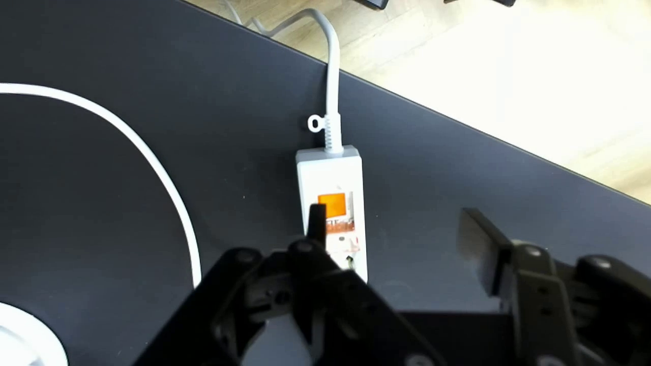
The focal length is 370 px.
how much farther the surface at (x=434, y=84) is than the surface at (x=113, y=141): 80 centimetres
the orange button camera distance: 29 centimetres
